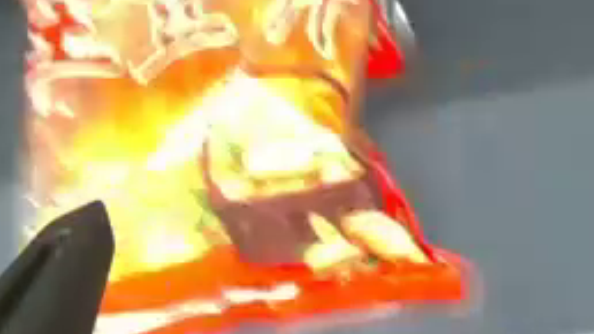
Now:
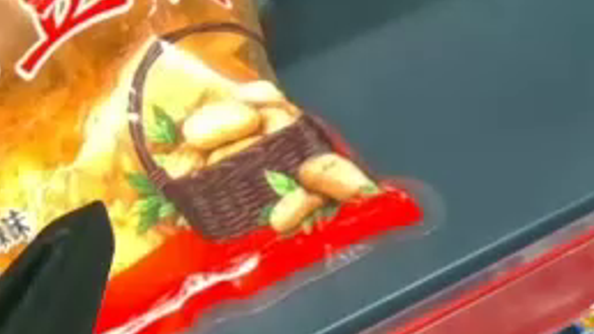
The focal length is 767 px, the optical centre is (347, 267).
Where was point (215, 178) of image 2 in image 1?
[263, 208]
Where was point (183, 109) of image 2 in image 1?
[253, 140]
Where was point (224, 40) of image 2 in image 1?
[313, 86]
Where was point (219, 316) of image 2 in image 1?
[252, 330]
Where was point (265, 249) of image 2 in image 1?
[301, 282]
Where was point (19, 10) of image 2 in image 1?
[149, 21]
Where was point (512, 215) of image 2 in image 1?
[551, 324]
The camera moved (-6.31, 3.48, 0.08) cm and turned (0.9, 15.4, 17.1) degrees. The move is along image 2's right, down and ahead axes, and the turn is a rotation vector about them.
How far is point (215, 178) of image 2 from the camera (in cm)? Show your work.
In image 1: (263, 208)
Lens distortion: small
Corrected for the turn = (263, 208) rotated by (-0.9, -15.4, -17.1) degrees = (33, 278)
Disparity in x = 33 - 215 = -182 px
Pixels from centre = 33 - 347 = -314 px
Depth = (focal length * move right - pixels from centre * move ahead) / disparity = (767 * (-6.31) - (-314) * 0.08) / (-182) = (-4839.77 - (-25.12)) / (-182) = -4814.65 / (-182) = 26.5 cm
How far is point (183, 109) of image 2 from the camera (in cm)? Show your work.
In image 1: (253, 140)
Lens distortion: small
Corrected for the turn = (253, 140) rotated by (-0.9, -15.4, -17.1) degrees = (-1, 211)
Disparity in x = -1 - 183 = -184 px
Pixels from centre = -1 - 347 = -348 px
Depth = (focal length * move right - pixels from centre * move ahead) / disparity = (767 * (-6.31) - (-348) * 0.08) / (-184) = (-4839.77 - (-27.84)) / (-184) = -4811.93 / (-184) = 26.2 cm
